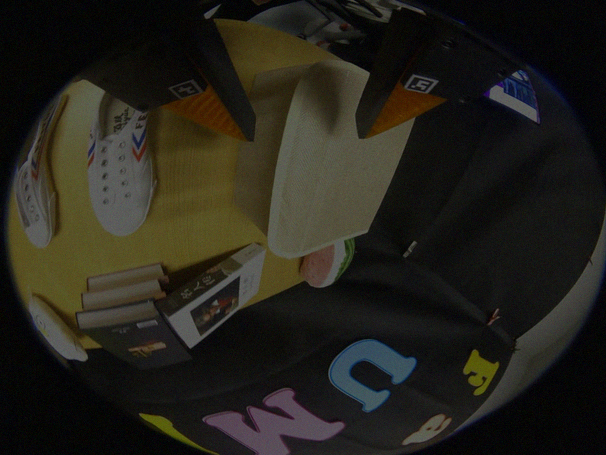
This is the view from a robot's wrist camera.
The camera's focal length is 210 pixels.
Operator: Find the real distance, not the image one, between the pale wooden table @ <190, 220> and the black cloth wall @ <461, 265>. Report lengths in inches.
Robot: 49.4
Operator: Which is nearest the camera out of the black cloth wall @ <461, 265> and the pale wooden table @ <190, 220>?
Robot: pale wooden table
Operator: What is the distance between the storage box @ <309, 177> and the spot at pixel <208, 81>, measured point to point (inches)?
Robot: 6.2
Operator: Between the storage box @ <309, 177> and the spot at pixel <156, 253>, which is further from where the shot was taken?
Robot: spot at pixel <156, 253>
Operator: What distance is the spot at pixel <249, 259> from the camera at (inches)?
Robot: 16.7
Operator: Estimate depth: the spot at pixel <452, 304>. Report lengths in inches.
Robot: 34.0
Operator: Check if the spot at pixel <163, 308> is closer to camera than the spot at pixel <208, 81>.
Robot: no
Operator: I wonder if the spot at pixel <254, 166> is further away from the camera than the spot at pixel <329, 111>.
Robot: yes
